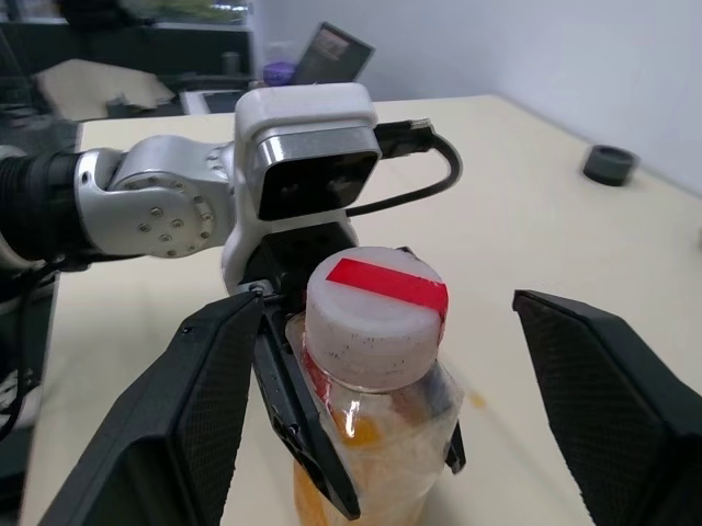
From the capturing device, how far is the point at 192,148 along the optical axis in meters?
0.24

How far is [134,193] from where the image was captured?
218 mm

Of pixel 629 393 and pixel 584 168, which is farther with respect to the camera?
pixel 584 168

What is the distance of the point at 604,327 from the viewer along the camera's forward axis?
0.246ft

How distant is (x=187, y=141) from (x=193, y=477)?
22.0 centimetres

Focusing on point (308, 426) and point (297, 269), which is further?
point (297, 269)

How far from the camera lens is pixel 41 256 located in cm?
23.3

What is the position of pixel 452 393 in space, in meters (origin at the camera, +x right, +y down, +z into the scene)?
(0.033, 0.041, 0.135)

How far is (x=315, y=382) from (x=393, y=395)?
0.02 meters

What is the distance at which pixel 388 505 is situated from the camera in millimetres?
141

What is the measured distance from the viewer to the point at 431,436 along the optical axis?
12.9 cm

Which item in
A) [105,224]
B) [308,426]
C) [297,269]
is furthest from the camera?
[105,224]

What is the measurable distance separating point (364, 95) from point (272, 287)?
7.9cm

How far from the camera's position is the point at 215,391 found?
0.07m

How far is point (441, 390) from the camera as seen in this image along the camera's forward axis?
0.13 metres

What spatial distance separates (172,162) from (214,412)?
18.6 cm

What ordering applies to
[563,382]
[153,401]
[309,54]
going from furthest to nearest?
[309,54]
[563,382]
[153,401]

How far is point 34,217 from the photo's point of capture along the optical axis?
21.9cm

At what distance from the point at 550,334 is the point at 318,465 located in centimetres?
7.1

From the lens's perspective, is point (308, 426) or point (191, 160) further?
point (191, 160)

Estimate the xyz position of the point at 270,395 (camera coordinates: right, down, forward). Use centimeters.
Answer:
(-2.3, 4.0, 12.9)

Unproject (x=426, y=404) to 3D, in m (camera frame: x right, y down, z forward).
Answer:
(0.023, 0.042, 0.126)

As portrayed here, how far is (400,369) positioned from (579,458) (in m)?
0.05
